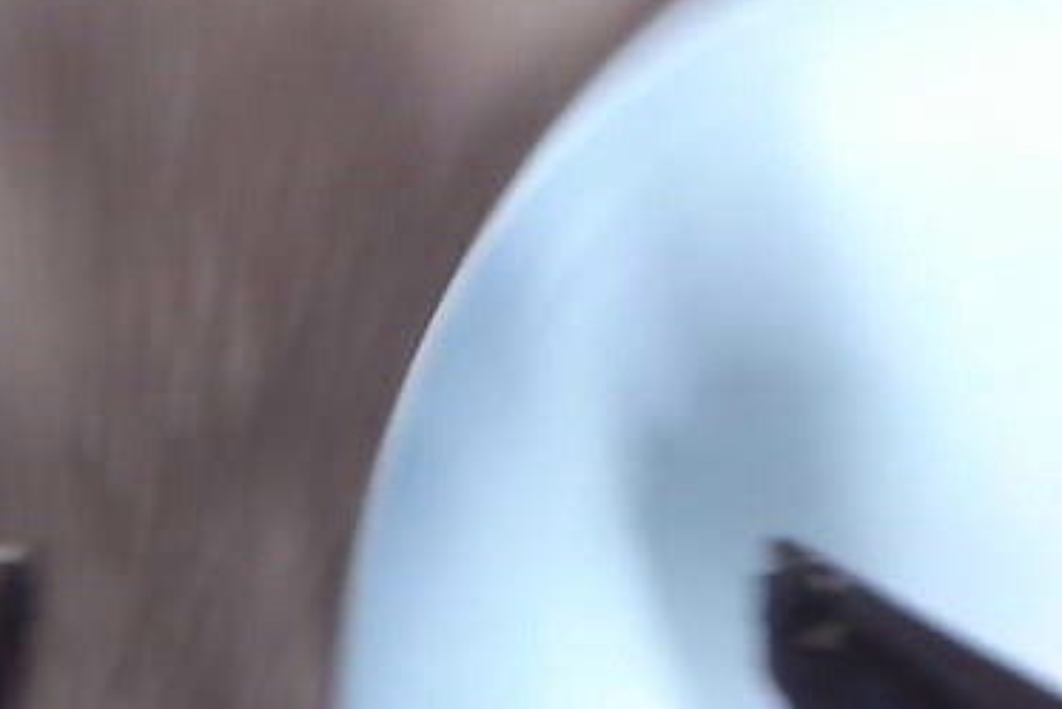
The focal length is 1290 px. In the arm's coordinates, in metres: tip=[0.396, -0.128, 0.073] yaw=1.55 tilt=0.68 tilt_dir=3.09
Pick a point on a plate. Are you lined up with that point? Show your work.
Plate: pixel (892, 357)
Spot straight below the gripper: (393, 627)
Offset right in the image ≈ 0.072 m
Offset up in the image ≈ 0.039 m
Image right, in the arm's axes = (cos(yaw), sin(yaw)) = (cos(1.55), sin(1.55)) = (0.021, 1.000)
Image up, in the arm's axes = (-sin(yaw), cos(yaw)) = (-1.000, 0.021)
Move = offset right * image right + offset up * image up = 0.072 * (0.021, 1.000) + 0.039 * (-1.000, 0.021) = (-0.037, 0.073) m
New position = tip + move = (0.396, -0.128) + (-0.037, 0.073) = (0.359, -0.055) m
Length of the move = sqrt((-0.037)^2 + 0.073^2) = 0.082 m
Lined up (within 0.02 m)? 0.082 >= 0.02, so no
